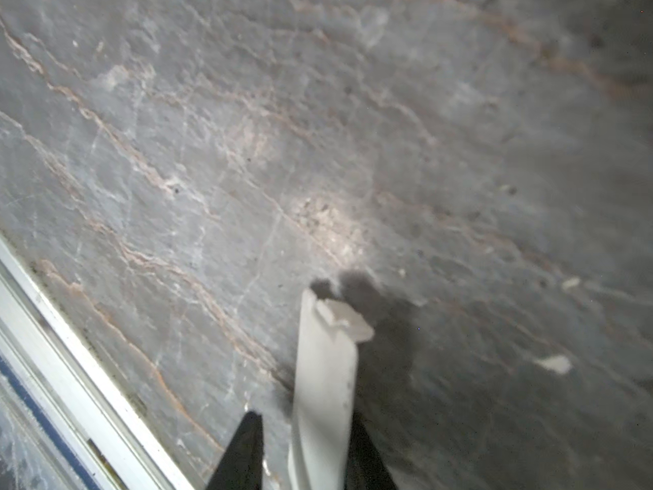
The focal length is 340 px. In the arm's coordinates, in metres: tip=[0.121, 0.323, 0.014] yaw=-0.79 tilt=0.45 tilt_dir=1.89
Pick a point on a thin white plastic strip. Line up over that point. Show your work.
Thin white plastic strip: at (323, 376)
Where the gripper would land: (297, 429)
Gap right in the picture ≈ 0.008 m
Gap up in the picture ≈ 0.018 m
Picture right, in the arm's axes = (cos(yaw), sin(yaw)) = (cos(-0.79), sin(-0.79)) = (0.704, -0.710)
Picture up, in the arm's axes = (-sin(yaw), cos(yaw)) = (0.710, 0.704)
Move = gap right × picture right + gap up × picture up = 0.008 × (0.704, -0.710) + 0.018 × (0.710, 0.704) = (0.018, 0.007) m
New position = tip + move = (0.121, 0.323) + (0.018, 0.007) = (0.139, 0.330) m
Length of the move = √(0.018² + 0.007²) = 0.019 m
Already lined up (within 0.02 m)? 0.019 < 0.02, so yes
